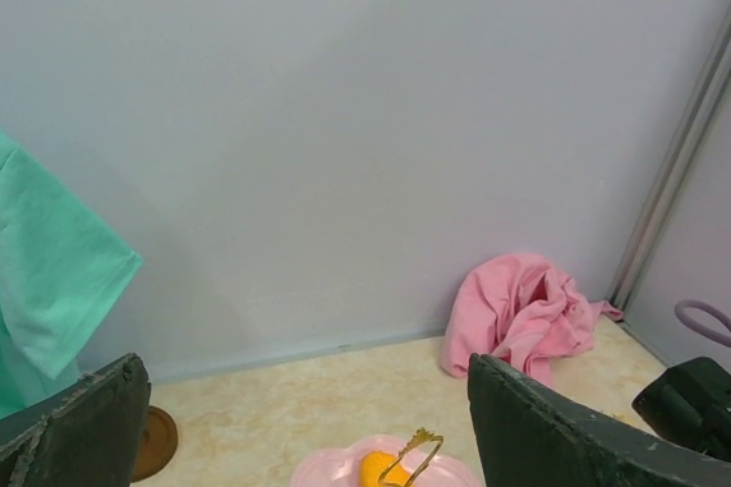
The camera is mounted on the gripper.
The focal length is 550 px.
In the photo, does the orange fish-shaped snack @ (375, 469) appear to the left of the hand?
No.
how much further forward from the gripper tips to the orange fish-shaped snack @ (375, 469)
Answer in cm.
About 7.2 centimetres.
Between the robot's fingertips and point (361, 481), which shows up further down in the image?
Point (361, 481).
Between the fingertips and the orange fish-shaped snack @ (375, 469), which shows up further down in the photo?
The orange fish-shaped snack @ (375, 469).
